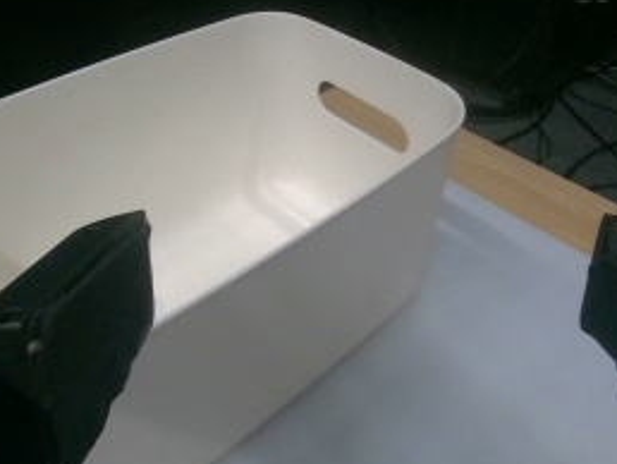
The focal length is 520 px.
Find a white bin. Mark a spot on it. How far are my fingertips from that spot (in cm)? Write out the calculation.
Where the fingertips would meet: at (355, 242), depth ≈ 11.2 cm
White bin: at (187, 132), depth ≈ 36.8 cm
Ahead = object depth - fingertip depth = 36.8 - 11.2 = 25.6 cm
Right of the fingertips ≈ -9.9 cm
Down from the fingertips ≈ -6.3 cm
Total distance = √(ahead² + right² + down²) = √(25.6² + (-9.9)² + (-6.3)²) = 28.2 cm
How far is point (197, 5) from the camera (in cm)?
129.2
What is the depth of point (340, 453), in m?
0.284
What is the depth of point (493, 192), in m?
0.464
